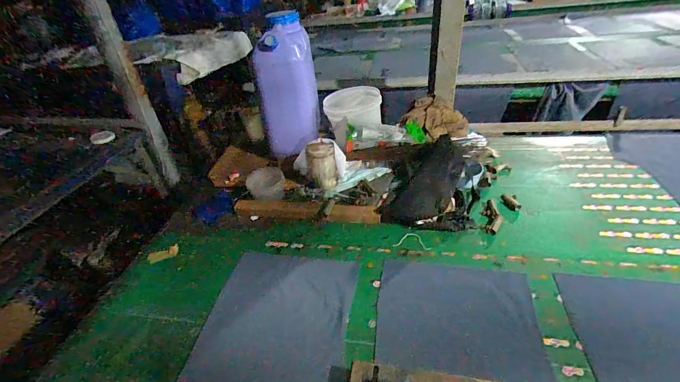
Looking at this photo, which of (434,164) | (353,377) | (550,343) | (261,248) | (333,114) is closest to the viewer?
(353,377)

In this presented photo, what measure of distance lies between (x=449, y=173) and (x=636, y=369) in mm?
593

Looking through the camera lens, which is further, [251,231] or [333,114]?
[333,114]

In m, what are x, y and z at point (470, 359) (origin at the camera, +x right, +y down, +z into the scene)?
(0.244, 0.315, 0.625)

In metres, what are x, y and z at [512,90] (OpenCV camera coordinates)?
(0.961, -0.561, 1.865)

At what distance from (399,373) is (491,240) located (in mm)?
455

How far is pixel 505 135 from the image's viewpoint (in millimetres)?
1358

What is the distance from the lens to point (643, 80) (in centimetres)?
184.0

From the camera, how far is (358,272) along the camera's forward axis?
0.81 m

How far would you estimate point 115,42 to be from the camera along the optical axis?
182.0 centimetres

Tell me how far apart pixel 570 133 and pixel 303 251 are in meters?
1.20

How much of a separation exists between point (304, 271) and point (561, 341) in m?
0.54

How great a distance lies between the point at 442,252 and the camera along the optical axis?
2.758ft

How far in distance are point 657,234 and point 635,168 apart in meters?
0.32

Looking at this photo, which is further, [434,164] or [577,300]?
[434,164]

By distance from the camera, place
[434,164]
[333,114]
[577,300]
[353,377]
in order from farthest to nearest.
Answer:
1. [333,114]
2. [434,164]
3. [577,300]
4. [353,377]

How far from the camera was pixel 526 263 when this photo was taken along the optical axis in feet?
2.57

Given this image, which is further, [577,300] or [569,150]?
[569,150]

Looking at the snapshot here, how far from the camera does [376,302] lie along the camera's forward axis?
742 millimetres

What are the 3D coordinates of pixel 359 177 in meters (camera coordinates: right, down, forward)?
(0.062, -0.045, 1.081)

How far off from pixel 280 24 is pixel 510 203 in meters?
0.92

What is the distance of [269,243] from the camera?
36.45 inches

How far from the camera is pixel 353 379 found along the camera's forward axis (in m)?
0.56
